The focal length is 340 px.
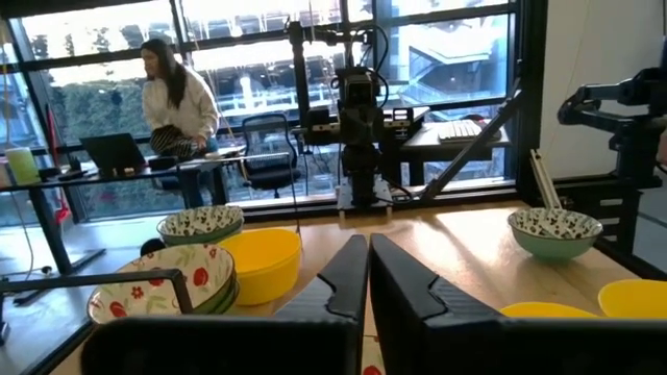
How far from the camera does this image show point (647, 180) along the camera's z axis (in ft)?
2.337

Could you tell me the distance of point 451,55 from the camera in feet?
9.730

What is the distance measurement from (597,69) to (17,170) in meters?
3.825

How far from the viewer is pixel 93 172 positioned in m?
2.035

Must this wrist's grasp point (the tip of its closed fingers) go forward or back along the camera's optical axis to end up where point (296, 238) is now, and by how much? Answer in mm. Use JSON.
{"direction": "forward", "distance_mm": 338}

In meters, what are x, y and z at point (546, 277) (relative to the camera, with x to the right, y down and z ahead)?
(0.290, 0.120, 0.461)

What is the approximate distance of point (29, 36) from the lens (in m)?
2.909

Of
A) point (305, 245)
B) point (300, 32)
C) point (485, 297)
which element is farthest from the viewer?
point (300, 32)

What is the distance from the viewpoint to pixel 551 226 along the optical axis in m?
0.536

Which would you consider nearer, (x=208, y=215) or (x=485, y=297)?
(x=485, y=297)

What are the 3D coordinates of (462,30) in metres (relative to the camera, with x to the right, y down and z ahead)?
(1.091, -1.392, 2.911)

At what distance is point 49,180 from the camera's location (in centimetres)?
193.6

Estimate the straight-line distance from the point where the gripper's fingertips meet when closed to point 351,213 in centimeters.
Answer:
66.0

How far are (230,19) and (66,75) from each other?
158.8 cm

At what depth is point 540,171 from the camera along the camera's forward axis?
0.685 metres

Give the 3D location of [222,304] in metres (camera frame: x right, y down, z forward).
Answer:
(-0.099, 0.099, 0.292)

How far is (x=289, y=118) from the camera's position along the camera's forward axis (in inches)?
123.03

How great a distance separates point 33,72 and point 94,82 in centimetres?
52.5

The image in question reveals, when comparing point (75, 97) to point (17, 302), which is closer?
point (17, 302)

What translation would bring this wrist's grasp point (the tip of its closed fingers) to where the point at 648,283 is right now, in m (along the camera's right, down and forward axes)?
(0.325, 0.081, 0.249)

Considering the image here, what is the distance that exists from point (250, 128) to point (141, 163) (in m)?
1.237

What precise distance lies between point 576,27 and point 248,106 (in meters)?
2.639

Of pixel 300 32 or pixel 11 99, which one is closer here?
pixel 300 32

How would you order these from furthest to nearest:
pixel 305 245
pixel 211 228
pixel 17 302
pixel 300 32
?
pixel 17 302, pixel 300 32, pixel 305 245, pixel 211 228

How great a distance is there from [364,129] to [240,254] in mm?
308

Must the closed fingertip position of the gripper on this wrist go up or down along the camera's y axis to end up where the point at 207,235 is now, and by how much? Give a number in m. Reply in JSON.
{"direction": "down", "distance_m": 0.042}

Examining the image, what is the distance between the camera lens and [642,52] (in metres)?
2.387
